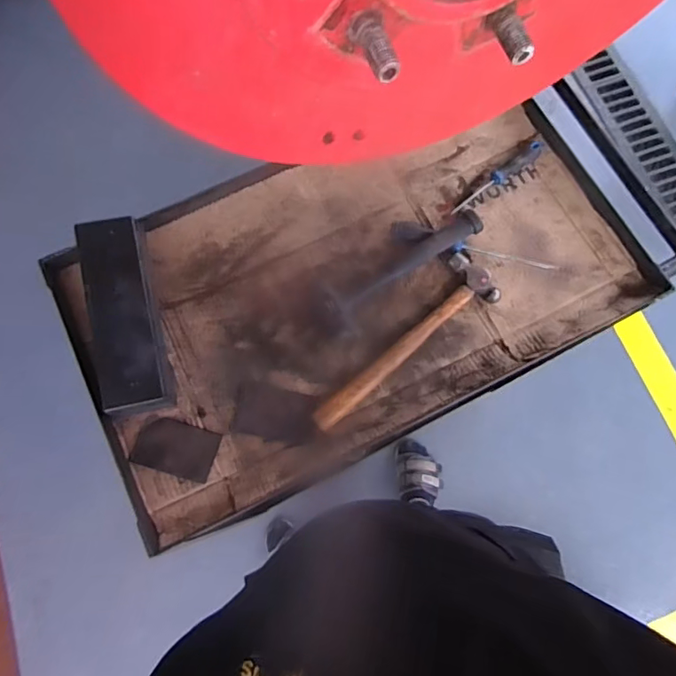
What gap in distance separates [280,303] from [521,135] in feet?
1.580

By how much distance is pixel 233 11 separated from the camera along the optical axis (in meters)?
0.194

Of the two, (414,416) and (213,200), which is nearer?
(414,416)

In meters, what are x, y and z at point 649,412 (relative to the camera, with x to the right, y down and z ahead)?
(0.892, 0.212, 1.478)

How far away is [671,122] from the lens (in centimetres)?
188.0

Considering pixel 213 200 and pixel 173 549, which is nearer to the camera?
pixel 173 549

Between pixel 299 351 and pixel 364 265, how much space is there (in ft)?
0.545

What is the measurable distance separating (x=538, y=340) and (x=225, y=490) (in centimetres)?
49.5

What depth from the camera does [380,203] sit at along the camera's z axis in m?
0.824

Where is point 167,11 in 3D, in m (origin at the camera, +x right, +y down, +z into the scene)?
(-0.062, -0.118, 0.188)

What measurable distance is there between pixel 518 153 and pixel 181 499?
73.8cm

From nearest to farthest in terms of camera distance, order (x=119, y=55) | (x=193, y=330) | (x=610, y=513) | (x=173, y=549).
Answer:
1. (x=119, y=55)
2. (x=173, y=549)
3. (x=193, y=330)
4. (x=610, y=513)

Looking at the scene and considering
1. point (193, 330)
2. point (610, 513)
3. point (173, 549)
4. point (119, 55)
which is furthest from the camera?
point (610, 513)

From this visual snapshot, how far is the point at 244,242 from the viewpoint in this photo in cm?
81.1

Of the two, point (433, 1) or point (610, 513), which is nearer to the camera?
point (433, 1)

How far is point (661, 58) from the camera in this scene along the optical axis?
1795 mm

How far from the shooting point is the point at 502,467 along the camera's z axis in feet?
4.738

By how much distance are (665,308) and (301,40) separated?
6.138ft

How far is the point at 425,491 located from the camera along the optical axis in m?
1.421

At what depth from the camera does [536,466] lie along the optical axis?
1.429 metres

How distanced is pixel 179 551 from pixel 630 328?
1.422 m

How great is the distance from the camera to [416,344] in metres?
0.749

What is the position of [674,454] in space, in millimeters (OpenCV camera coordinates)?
(956, 331, 1467)
